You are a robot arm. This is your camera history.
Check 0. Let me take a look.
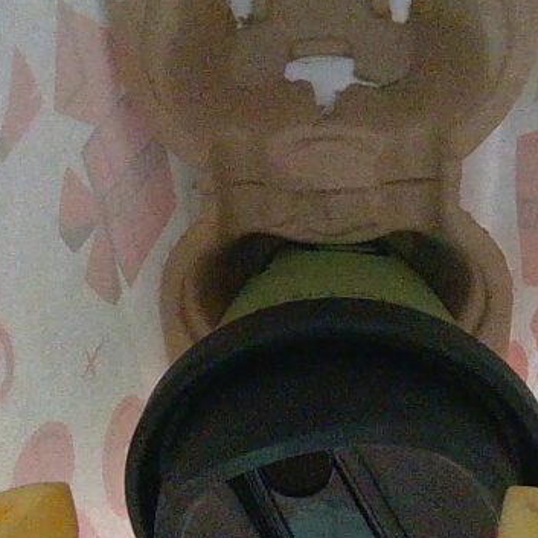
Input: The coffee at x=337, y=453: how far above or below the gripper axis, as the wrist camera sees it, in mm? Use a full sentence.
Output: In the tool frame, the up-or-down offset from the tool line to the coffee at x=337, y=453 is 13 millimetres up.
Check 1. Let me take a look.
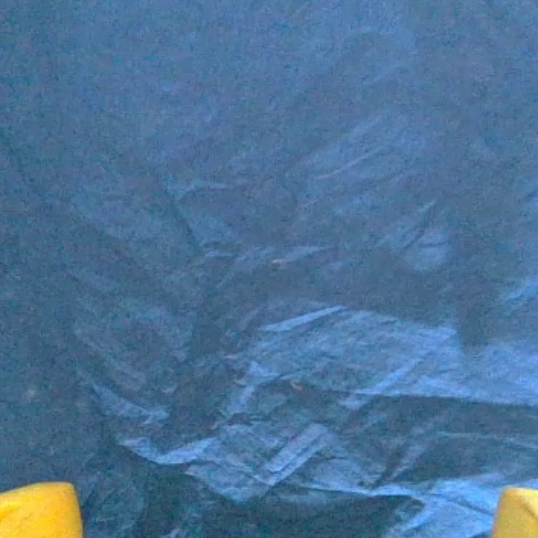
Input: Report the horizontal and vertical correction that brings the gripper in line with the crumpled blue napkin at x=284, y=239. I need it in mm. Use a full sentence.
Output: Relative to where the gripper currently aims, the crumpled blue napkin at x=284, y=239 lies 1 millimetre left and 33 millimetres up.
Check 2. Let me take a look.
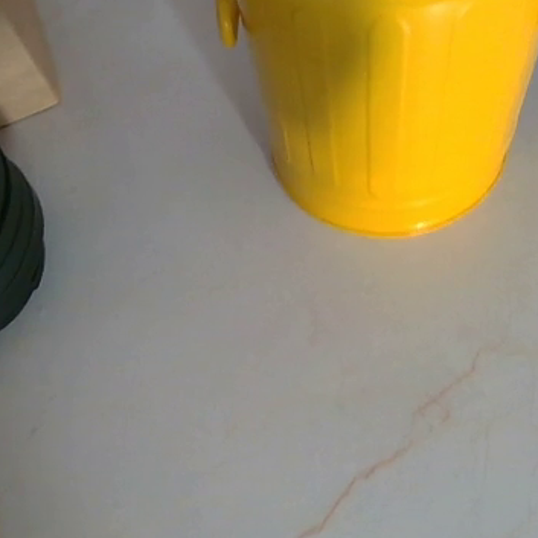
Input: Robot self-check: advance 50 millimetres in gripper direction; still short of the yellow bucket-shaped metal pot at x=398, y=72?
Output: yes
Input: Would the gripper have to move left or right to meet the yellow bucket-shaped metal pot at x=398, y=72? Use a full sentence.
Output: To bring the tool in line with the yellow bucket-shaped metal pot at x=398, y=72, nudge it right.
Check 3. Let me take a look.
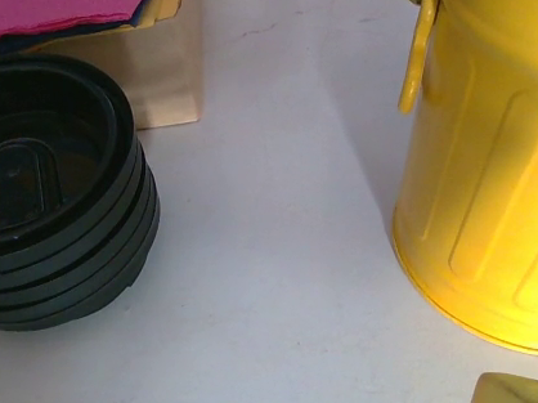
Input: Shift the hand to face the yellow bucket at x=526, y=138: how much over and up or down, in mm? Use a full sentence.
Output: For the TCP to aim directly at the yellow bucket at x=526, y=138, the required in-plane correction is 67 millimetres right and 37 millimetres up.
